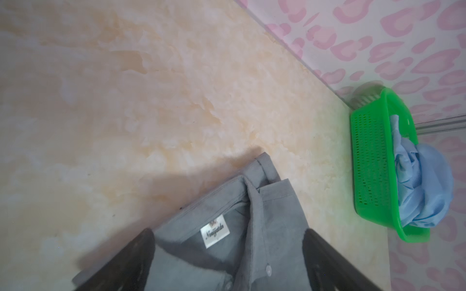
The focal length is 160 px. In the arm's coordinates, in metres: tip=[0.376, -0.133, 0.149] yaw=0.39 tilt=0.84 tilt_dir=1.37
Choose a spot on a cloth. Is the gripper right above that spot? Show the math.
Cloth: at (254, 260)
Spot straight below the gripper: (168, 208)
Offset right in the picture ≈ 0.102 m
Offset up in the picture ≈ -0.064 m
Picture right, in the arm's axes = (cos(yaw), sin(yaw)) = (cos(0.39), sin(0.39)) = (0.925, 0.380)
Picture up, in the arm's axes = (-sin(yaw), cos(yaw)) = (-0.380, 0.925)
Move = offset right × picture right + offset up × picture up = 0.102 × (0.925, 0.380) + (-0.064) × (-0.380, 0.925) = (0.119, -0.020) m
New position = tip + move = (0.376, -0.133) + (0.119, -0.020) = (0.495, -0.153) m
Distance to move = √(0.119² + (-0.020)²) = 0.121 m
Lined up (within 0.02 m)? 0.121 ≥ 0.02, so no
